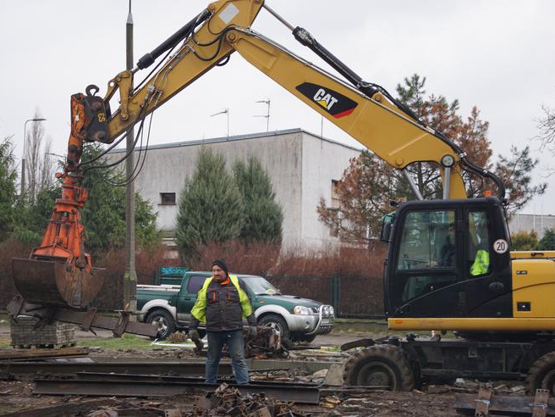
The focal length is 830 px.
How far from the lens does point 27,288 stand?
12.7 metres

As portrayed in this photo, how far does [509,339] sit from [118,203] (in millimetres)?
25033

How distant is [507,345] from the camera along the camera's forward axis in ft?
36.3

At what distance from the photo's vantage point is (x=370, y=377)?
11.5 meters

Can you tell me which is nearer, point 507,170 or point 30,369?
point 30,369

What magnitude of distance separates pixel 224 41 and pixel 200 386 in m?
5.50

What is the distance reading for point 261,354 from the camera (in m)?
15.9

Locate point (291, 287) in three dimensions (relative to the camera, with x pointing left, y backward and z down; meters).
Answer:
(-0.47, -27.66, 2.65)

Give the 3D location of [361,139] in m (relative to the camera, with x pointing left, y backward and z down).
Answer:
(-1.25, -12.25, -1.02)

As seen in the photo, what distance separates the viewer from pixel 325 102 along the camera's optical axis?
12.5 metres

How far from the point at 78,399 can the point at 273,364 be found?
4.85m

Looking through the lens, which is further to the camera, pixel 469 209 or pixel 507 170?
pixel 507 170

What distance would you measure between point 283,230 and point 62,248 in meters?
29.9

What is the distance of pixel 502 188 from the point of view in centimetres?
1143

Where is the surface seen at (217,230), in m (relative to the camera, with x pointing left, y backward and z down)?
(2.51, -34.25, 0.93)

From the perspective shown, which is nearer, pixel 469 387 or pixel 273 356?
pixel 469 387

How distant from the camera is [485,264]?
11011 mm

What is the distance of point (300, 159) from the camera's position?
1629 inches

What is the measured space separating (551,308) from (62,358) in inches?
346

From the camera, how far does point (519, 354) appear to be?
11003mm

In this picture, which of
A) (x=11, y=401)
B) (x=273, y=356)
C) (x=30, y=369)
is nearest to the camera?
(x=11, y=401)

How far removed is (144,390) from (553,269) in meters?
5.67

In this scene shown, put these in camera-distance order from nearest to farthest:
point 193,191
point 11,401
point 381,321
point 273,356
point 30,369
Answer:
point 11,401, point 30,369, point 273,356, point 381,321, point 193,191
